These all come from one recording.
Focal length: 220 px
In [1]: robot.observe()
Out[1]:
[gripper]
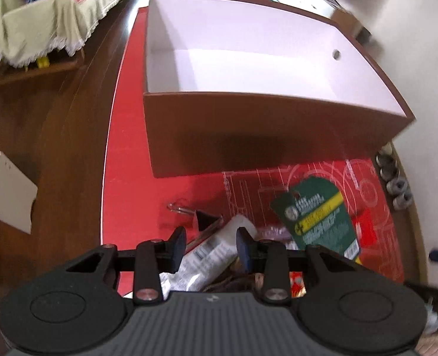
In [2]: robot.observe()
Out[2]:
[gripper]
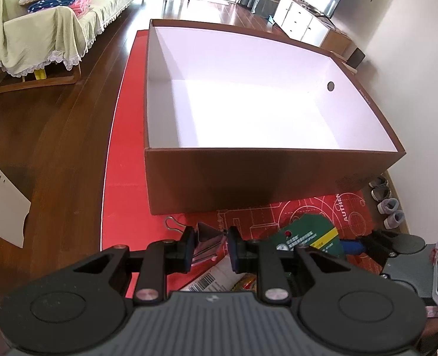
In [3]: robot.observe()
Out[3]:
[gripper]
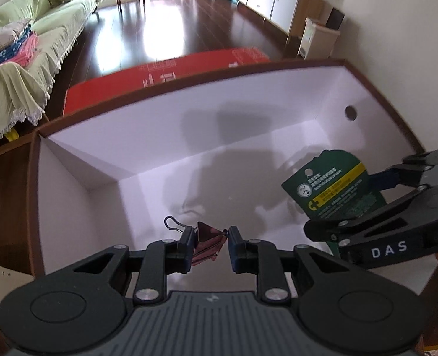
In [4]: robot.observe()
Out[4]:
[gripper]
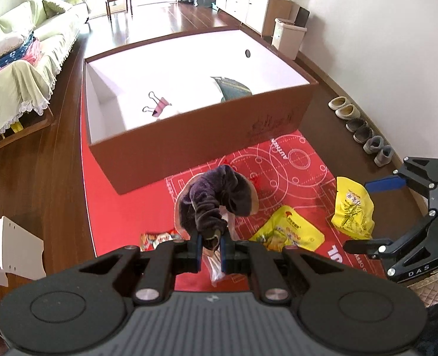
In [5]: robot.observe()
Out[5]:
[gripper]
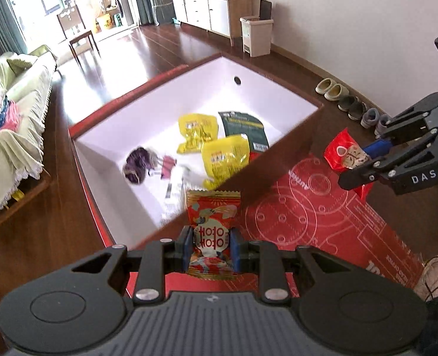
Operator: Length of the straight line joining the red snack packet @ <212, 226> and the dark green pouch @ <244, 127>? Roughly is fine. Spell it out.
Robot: Thirty centimetres.
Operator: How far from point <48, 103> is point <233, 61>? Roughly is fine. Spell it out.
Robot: Two hundred sixty-three centimetres.
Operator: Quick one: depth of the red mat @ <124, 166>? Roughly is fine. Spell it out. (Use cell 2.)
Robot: Twenty-six centimetres.
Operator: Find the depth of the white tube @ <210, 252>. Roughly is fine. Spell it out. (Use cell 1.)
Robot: Eighteen centimetres.
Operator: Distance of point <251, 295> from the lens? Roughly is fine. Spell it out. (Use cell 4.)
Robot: Six centimetres.
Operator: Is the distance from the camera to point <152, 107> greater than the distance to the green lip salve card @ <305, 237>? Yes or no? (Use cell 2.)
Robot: Yes.
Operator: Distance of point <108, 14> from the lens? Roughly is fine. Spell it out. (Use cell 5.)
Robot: Three hundred thirty-three centimetres.
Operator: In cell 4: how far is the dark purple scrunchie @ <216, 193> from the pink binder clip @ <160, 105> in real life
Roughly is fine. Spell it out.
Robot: Thirty centimetres.
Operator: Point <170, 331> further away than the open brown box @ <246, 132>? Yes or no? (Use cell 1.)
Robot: No.
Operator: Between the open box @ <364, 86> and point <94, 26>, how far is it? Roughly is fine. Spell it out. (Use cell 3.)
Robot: Three hundred centimetres.
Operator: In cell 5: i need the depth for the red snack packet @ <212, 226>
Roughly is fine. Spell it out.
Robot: Fifteen centimetres.
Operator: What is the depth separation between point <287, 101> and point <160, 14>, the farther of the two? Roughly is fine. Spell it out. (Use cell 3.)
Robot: One hundred eighty-four centimetres.
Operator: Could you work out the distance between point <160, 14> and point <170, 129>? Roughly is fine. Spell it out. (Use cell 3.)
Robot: Two hundred seventy-nine centimetres.
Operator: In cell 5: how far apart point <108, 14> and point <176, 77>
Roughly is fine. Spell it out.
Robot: Five hundred three centimetres.
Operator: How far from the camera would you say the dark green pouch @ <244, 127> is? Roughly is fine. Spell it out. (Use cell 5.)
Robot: Forty-one centimetres.
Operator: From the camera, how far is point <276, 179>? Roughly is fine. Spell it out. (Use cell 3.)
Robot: Twenty-six centimetres.
